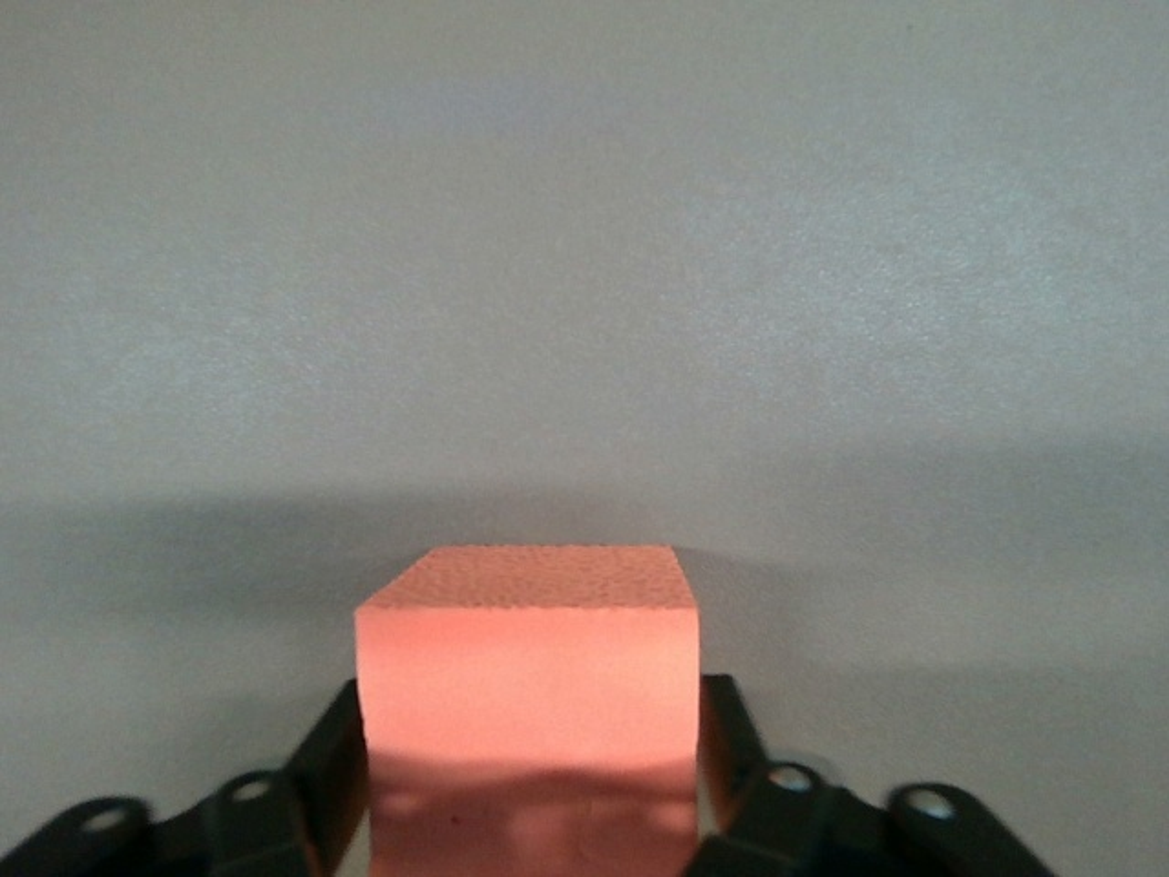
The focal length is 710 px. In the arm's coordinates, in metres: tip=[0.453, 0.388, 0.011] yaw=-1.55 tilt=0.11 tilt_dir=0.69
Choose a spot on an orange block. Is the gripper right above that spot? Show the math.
Orange block: at (532, 684)
Where the gripper would land: (541, 698)
Gap right in the image ≈ 0.004 m
Gap up in the image ≈ 0.019 m
Image right, in the arm's axes = (cos(yaw), sin(yaw)) = (cos(-1.55), sin(-1.55)) = (0.021, -1.000)
Image up, in the arm's axes = (-sin(yaw), cos(yaw)) = (1.000, 0.021)
Move = gap right × image right + gap up × image up = 0.004 × (0.021, -1.000) + 0.019 × (1.000, 0.021) = (0.019, -0.004) m
Goal = tip + move = (0.453, 0.388) + (0.019, -0.004) = (0.472, 0.384) m
Length of the move = √(0.019² + (-0.004)²) = 0.019 m
Lined up (within 0.02 m)? 0.019 < 0.02, so yes
